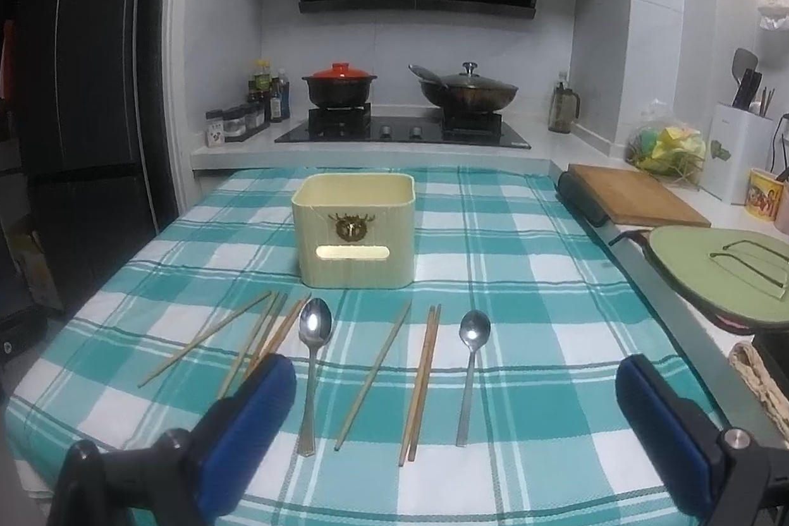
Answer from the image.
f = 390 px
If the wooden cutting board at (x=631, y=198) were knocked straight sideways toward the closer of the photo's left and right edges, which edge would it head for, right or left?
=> Right.
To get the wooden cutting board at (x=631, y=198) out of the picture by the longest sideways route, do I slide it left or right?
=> Left.
